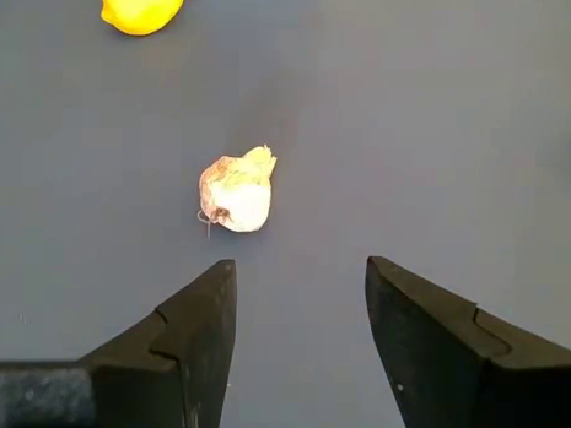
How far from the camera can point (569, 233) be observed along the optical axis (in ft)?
0.824

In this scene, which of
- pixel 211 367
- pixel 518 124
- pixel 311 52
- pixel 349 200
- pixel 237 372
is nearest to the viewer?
pixel 211 367

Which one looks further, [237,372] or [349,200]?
[349,200]

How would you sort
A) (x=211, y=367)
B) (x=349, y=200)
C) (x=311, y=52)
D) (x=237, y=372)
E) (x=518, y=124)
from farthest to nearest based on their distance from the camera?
1. (x=311, y=52)
2. (x=518, y=124)
3. (x=349, y=200)
4. (x=237, y=372)
5. (x=211, y=367)

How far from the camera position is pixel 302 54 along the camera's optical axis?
1.058 feet

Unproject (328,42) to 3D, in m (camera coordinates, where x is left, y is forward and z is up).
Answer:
(-0.035, 0.330, 0.141)

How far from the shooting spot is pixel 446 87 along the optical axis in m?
0.307

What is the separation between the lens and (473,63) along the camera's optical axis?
1.053 ft

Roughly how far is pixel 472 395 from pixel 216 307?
0.045 m

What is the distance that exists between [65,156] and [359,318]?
222mm

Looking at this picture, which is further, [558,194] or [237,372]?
[558,194]

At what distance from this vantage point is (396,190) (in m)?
0.262

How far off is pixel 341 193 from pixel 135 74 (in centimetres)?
18.9

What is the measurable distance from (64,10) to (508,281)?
41.3 cm

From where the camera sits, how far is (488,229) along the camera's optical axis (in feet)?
0.822

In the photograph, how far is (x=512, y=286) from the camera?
0.767 feet

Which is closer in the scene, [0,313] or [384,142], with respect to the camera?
[0,313]

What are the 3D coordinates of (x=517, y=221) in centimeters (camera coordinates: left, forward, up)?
(-14.1, 25.4, -0.4)

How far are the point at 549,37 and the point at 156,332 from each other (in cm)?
39.4

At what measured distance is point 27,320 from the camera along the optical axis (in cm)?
21.5

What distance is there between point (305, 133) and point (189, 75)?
10.6 centimetres

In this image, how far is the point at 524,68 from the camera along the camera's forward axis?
1.047ft

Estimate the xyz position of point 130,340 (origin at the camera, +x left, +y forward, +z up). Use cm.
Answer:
(2.5, 6.3, -2.0)
